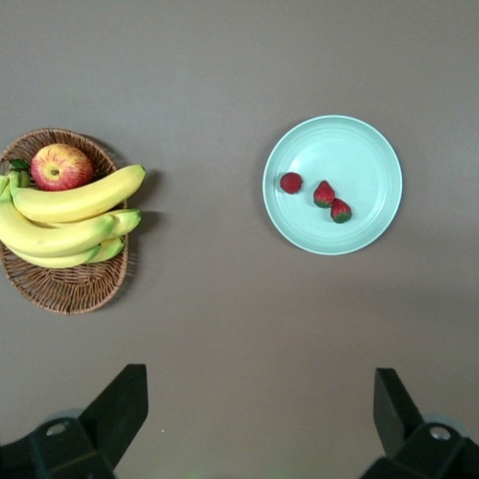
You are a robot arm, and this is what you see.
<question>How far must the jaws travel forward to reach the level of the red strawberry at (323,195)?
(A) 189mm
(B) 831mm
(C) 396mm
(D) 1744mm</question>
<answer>(C)</answer>
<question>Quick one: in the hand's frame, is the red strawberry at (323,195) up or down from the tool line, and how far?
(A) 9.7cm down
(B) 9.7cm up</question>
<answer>(B)</answer>
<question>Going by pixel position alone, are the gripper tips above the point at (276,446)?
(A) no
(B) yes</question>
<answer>(B)</answer>
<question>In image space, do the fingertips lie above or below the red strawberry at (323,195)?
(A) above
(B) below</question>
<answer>(B)</answer>
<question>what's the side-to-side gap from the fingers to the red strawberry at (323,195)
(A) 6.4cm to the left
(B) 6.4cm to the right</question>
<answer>(B)</answer>
